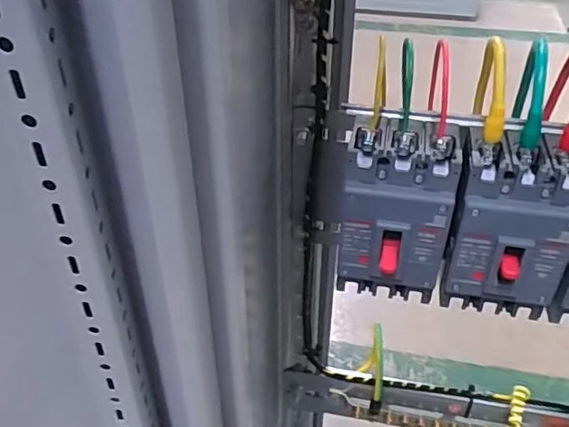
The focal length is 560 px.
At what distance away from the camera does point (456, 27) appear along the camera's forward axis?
8.866 feet

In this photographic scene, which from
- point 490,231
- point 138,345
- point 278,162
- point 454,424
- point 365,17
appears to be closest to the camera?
point 138,345

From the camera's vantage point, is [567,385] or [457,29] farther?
[457,29]

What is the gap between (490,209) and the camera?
370 mm

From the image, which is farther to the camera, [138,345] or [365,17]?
[365,17]

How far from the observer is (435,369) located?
3.758ft

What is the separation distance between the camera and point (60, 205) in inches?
7.98

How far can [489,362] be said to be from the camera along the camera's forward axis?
1205 millimetres

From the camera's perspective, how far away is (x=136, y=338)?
0.26m

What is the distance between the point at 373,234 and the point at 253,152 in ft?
0.35

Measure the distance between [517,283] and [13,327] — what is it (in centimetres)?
62.1

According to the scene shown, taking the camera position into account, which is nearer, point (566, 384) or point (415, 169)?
point (415, 169)

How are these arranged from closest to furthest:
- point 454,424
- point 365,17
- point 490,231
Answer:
1. point 490,231
2. point 454,424
3. point 365,17

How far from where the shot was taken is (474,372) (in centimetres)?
117.4

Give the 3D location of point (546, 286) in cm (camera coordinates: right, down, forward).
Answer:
(18.4, 5.1, 39.4)

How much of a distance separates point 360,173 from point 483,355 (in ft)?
3.17

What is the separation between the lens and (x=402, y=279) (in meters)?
0.41

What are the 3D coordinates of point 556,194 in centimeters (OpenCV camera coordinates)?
(17.6, -1.2, 36.2)

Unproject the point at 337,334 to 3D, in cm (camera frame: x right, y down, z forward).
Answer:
(11.6, 26.5, 122.7)

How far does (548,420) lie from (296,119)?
1.436 feet

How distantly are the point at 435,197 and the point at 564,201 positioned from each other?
0.266 feet

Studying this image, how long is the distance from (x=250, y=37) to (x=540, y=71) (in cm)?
18.7

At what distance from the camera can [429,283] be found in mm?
415
